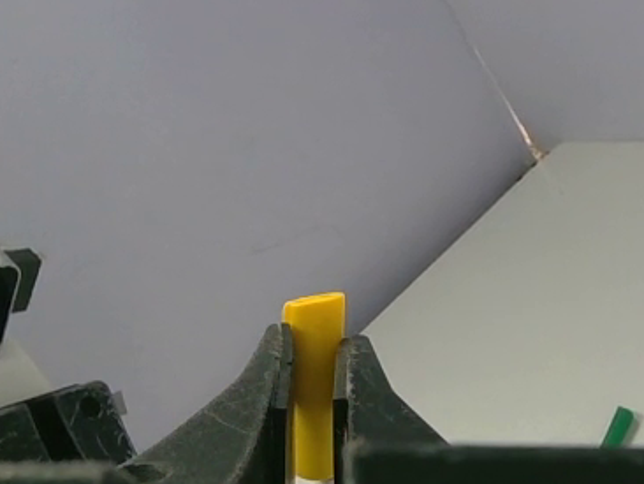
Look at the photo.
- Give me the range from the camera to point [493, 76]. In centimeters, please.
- about 91.5 centimeters
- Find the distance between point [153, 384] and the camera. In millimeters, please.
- about 777 millimeters
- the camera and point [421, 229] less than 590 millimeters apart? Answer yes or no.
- no
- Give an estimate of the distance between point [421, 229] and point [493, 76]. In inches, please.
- about 8.9 inches
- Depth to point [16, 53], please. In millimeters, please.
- about 681 millimeters
